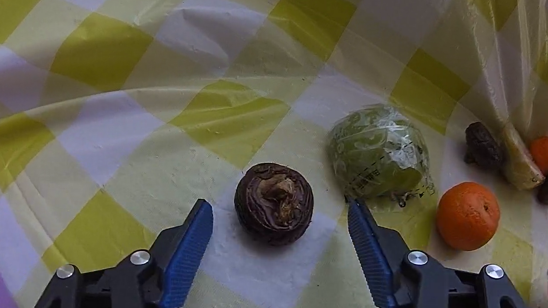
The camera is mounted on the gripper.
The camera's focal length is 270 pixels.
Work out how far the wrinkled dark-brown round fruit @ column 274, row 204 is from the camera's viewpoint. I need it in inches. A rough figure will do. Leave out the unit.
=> 4
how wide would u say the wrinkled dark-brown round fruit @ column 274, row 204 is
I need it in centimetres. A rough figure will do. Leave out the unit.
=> 4
